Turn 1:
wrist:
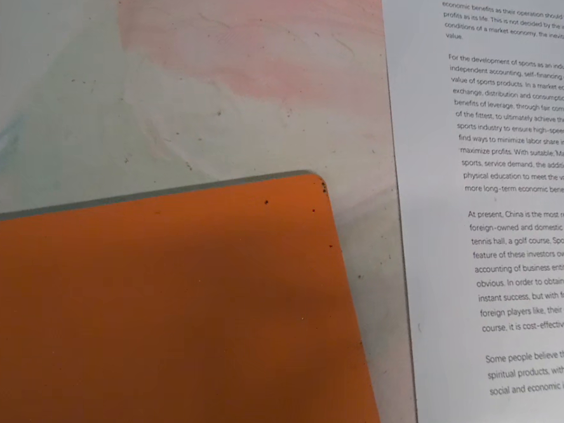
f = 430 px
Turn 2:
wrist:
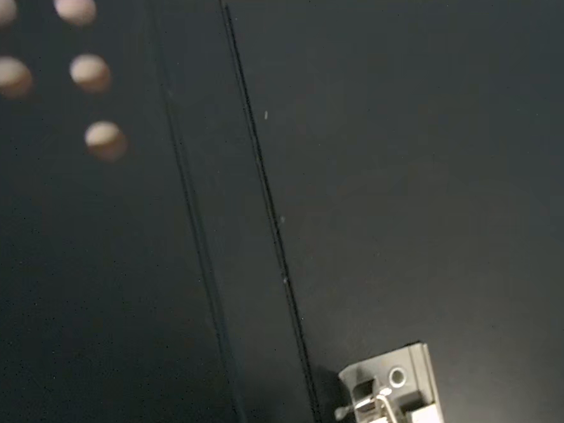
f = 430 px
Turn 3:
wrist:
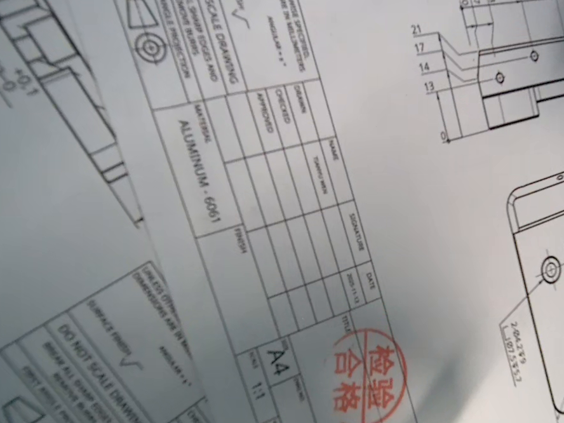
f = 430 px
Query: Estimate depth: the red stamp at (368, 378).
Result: 10.6 cm
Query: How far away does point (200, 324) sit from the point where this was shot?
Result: 10.1 cm
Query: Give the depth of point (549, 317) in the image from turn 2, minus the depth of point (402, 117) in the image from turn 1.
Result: -7.6 cm
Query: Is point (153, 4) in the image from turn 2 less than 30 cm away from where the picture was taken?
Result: Yes
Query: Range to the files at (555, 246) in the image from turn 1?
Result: 17.6 cm
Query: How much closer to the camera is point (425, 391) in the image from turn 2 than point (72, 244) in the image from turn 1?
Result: 7.3 cm
